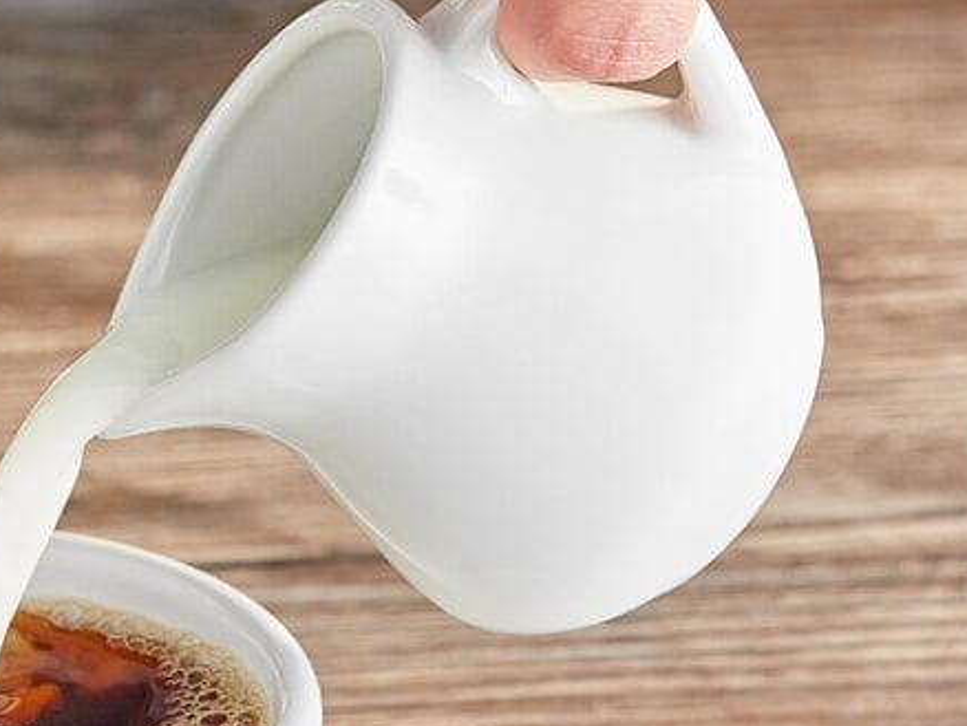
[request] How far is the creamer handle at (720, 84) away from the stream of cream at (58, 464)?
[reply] 3.5 in.
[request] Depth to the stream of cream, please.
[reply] 18.5 in.
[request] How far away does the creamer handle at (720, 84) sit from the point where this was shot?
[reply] 18.0 in.
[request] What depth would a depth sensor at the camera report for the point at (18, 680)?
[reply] 19.5 in.
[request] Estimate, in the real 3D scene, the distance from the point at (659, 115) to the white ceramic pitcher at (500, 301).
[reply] 1.3 in.
